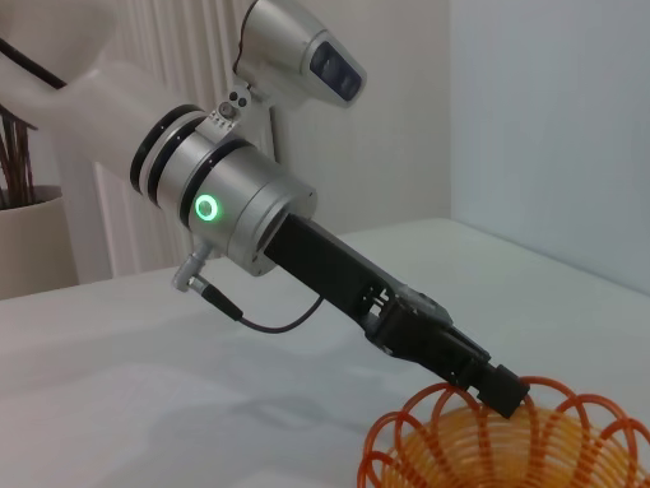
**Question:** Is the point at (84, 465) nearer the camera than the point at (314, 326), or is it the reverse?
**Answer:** the point at (84, 465)

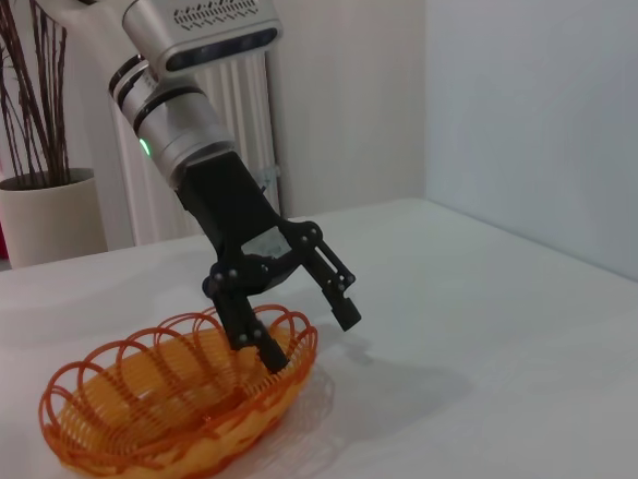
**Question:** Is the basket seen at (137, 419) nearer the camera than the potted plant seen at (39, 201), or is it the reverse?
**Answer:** the basket

